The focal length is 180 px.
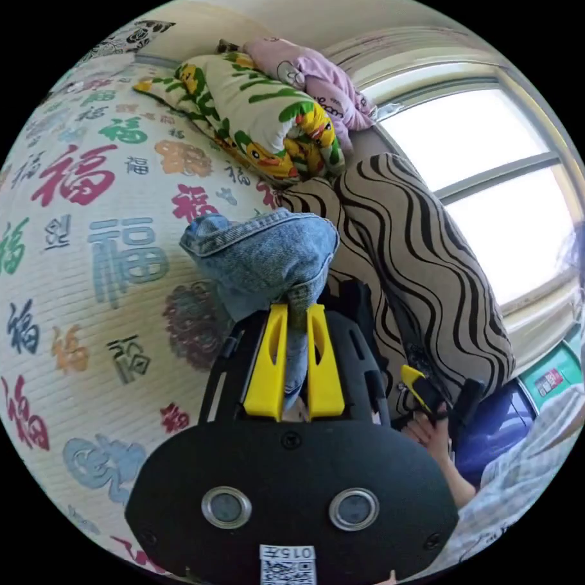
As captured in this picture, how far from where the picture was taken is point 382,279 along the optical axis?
2.025ft

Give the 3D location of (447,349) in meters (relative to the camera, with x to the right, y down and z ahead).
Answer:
(0.544, 0.193, 0.471)

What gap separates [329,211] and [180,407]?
72.7cm

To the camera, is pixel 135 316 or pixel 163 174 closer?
pixel 135 316

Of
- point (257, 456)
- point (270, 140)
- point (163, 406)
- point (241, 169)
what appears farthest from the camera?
point (241, 169)

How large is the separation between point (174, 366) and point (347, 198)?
747mm

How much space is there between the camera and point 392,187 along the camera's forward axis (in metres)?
0.54

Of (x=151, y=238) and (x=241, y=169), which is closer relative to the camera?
(x=151, y=238)

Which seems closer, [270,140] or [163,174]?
[163,174]

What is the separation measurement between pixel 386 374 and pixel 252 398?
27.14 inches

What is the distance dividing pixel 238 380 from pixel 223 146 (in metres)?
0.81

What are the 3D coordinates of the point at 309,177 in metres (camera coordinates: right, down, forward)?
(0.078, -0.555, 0.769)

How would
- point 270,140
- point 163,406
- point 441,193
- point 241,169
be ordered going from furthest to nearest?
point 441,193 → point 241,169 → point 270,140 → point 163,406

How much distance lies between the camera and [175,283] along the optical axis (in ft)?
1.01

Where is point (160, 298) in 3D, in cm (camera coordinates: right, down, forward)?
(-23.8, 0.8, 27.5)

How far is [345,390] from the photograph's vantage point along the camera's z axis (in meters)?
0.07

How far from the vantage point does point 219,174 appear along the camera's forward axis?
495 mm

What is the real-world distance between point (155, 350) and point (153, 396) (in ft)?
0.25

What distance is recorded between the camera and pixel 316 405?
0.197 ft

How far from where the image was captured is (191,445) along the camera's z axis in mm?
40

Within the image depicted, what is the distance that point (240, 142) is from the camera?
1.593ft

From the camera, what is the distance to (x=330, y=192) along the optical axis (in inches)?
25.61

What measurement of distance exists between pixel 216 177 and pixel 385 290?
70.7 centimetres
